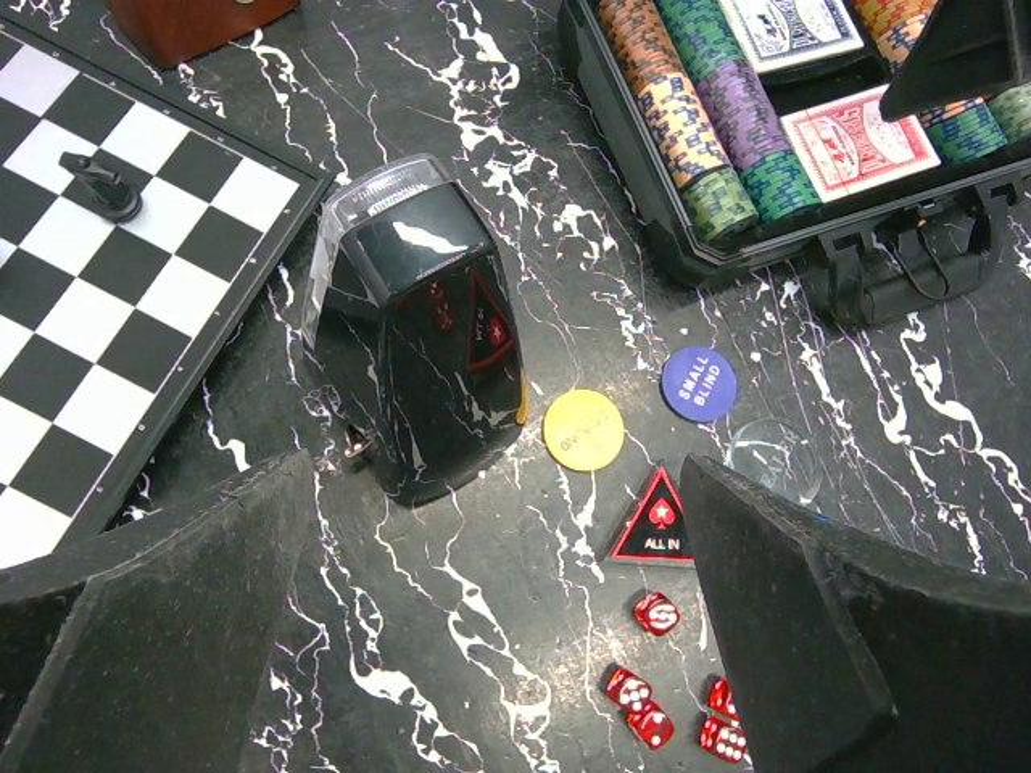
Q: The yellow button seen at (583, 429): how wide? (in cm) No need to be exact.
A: 5
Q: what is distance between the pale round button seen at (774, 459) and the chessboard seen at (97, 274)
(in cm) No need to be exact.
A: 40
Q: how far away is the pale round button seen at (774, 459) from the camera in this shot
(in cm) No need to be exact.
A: 38
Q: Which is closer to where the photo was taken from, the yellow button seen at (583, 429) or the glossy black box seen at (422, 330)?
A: glossy black box
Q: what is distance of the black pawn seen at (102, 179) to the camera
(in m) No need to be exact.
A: 0.32
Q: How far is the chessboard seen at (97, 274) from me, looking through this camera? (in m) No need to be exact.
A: 0.34
